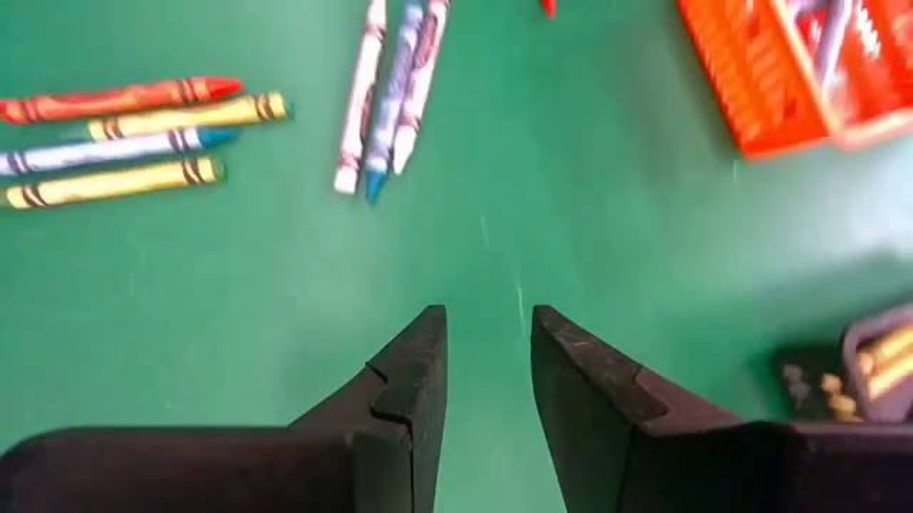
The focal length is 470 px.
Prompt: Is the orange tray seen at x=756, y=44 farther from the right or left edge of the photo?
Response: left

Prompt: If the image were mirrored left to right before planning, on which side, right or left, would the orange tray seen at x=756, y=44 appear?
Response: left

